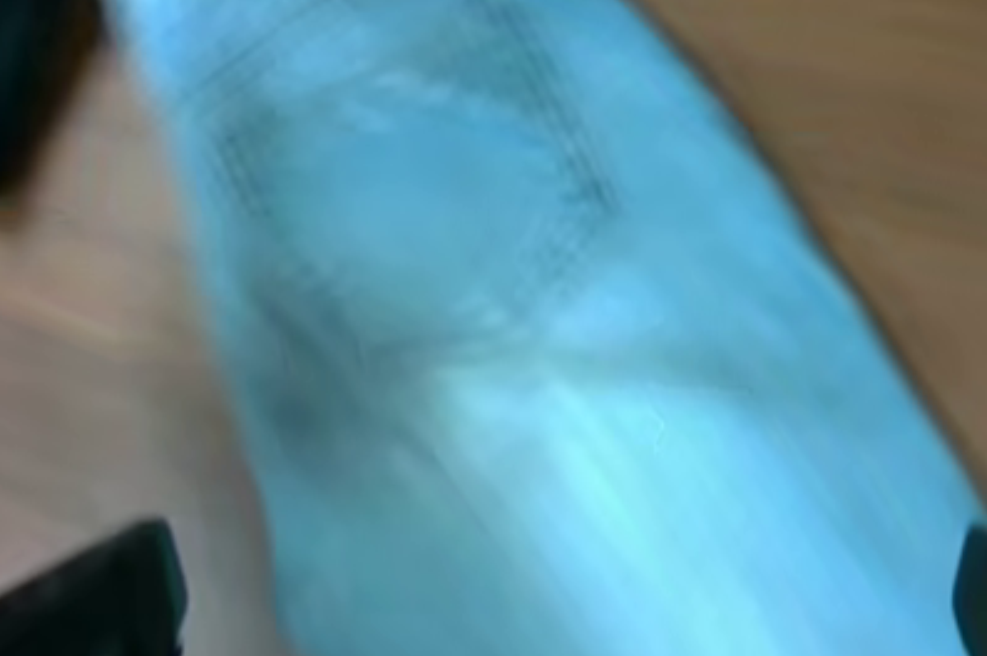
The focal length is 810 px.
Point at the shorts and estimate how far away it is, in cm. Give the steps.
Position in the image: (520, 316)
Endpoints: (233, 397), (807, 232)
Apparent span = √((807 − 233)² + (397 − 232)²) = 597 px
True span ≈ 22.4 cm
Distance from the camera = focal length × true span ÷ apparent span = 810 × 22.4 ÷ 597 = 30.4 cm
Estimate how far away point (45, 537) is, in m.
0.372
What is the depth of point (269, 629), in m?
0.341
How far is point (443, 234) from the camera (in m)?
0.303
